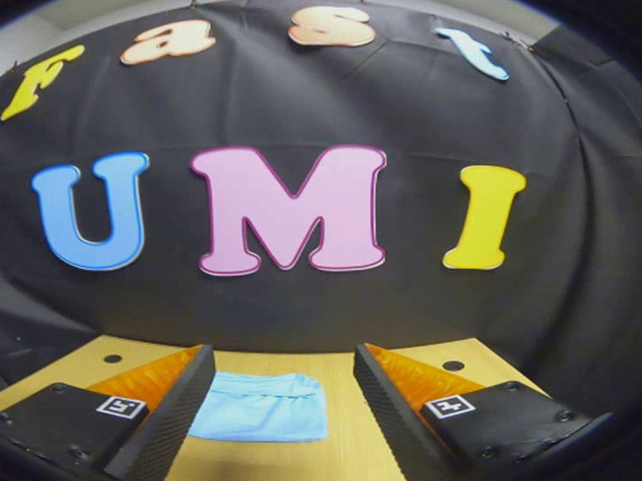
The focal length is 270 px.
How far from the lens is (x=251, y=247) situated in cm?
52.0

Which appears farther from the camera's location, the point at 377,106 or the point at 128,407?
the point at 377,106

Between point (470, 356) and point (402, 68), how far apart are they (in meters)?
0.837

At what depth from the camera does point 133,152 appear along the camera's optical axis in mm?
432

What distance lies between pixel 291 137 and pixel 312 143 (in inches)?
1.61

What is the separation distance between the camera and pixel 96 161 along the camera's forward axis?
42.3 cm

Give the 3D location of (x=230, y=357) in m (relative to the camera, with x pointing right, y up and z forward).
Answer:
(-0.230, -0.352, 0.623)

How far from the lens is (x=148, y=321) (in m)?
0.562

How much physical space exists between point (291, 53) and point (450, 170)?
426mm

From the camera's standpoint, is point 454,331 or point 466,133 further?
point 454,331

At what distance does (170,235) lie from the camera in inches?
19.39

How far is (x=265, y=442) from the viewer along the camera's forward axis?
33.8 cm

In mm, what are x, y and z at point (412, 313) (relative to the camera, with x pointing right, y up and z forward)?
(231, -200, 619)

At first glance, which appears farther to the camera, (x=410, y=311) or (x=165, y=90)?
(x=410, y=311)

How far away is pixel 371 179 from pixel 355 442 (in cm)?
56.1

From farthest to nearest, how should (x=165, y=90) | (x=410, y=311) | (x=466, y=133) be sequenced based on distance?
(x=410, y=311)
(x=466, y=133)
(x=165, y=90)

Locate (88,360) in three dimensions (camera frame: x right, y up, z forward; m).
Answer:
(-0.663, -0.402, 0.470)

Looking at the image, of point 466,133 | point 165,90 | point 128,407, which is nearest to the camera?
point 128,407

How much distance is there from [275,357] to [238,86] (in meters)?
0.727

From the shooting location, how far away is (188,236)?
498 millimetres

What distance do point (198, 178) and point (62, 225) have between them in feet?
1.366

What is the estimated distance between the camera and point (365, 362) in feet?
0.400

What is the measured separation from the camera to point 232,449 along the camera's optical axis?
1.001 ft
